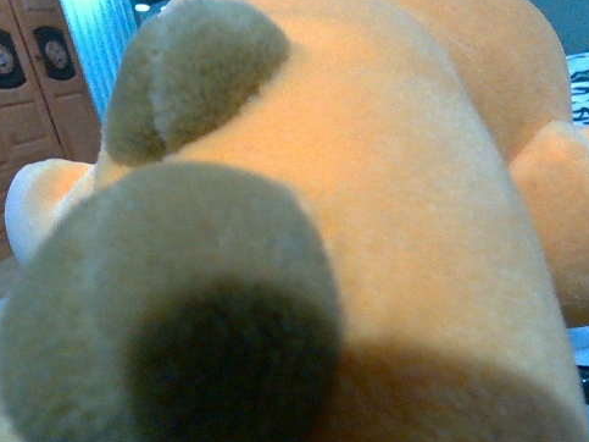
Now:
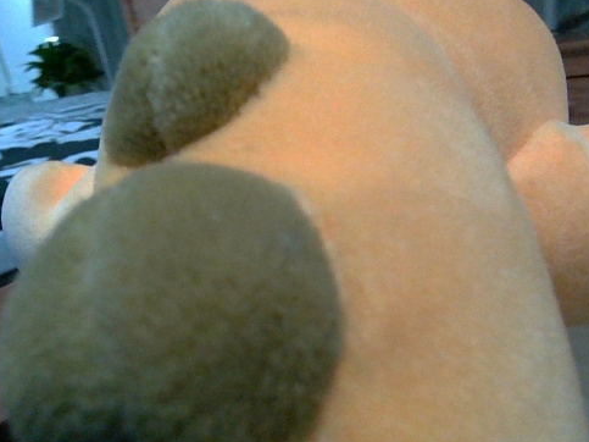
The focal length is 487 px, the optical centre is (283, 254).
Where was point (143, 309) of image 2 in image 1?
moved
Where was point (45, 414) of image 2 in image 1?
on the gripper
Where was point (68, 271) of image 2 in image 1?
on the gripper
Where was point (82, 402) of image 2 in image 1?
on the gripper
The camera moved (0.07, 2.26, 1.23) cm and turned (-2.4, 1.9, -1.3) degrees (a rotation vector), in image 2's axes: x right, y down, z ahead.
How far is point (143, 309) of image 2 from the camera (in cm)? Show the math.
Same point in image 1: it moved, so can't triangulate
Estimated depth ≈ 5.0 cm
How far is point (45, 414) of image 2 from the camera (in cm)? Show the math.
Same point in image 1: it moves with the camera, so can't triangulate
Estimated depth ≈ 5.0 cm
